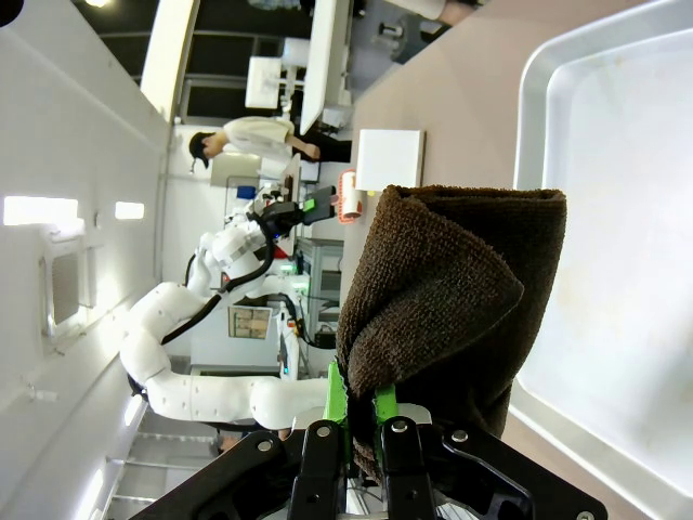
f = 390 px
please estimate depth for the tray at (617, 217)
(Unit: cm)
Around 26.5 centimeters.

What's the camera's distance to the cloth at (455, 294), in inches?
Around 4.4 inches.

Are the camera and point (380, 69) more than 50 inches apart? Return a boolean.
True

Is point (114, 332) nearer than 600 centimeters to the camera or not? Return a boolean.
True

